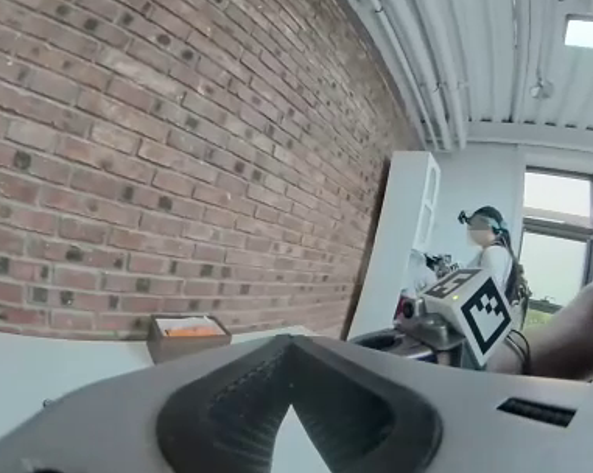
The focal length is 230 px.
How far off is pixel (x=326, y=38) from whoever took this picture, in meters?
Maybe 0.9 metres.

Is pixel (x=383, y=199) farther from the camera than pixel (x=308, y=109)?
Yes

Give the 3D distance separating pixel (x=344, y=305) and pixel (x=369, y=133). [meters]
I get 1.1 metres.

What's the distance to pixel (x=396, y=296) from the camera position, in meters?
Estimated at 1.4 metres.

